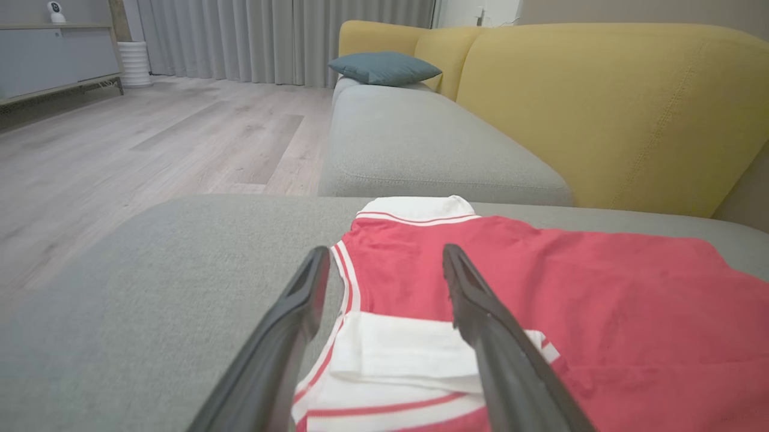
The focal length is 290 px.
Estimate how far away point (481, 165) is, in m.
0.64
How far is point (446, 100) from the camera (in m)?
1.30
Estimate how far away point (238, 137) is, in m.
1.67
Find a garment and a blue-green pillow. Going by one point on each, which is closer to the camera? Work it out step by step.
Garment: pixel (650, 315), depth ≈ 25.1 cm
Blue-green pillow: pixel (388, 68), depth ≈ 152.3 cm
Compare the depths: 25.1 < 152.3
Answer: garment
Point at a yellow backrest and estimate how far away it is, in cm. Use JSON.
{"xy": [631, 101], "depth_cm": 56.6}
